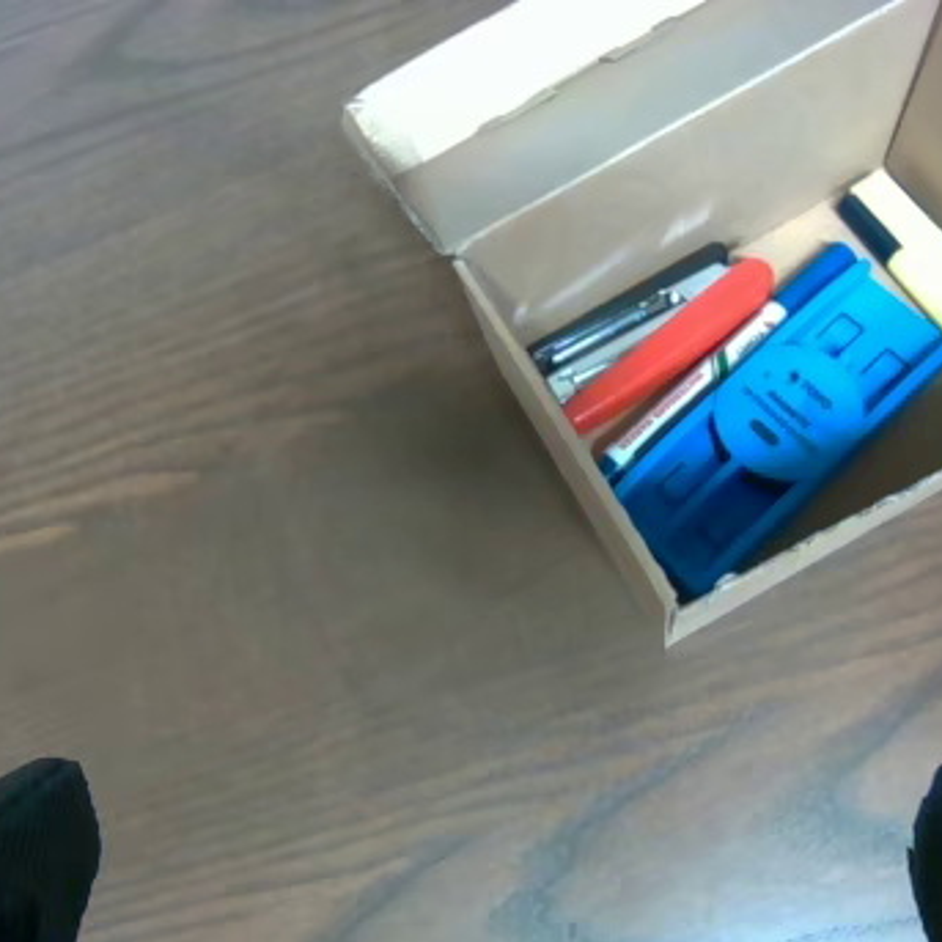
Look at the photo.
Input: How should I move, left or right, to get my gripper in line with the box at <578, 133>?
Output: right
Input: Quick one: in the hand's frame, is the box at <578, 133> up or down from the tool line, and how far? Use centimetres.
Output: 4.1 cm up
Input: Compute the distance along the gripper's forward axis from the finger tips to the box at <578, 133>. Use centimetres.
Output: 37.7 cm
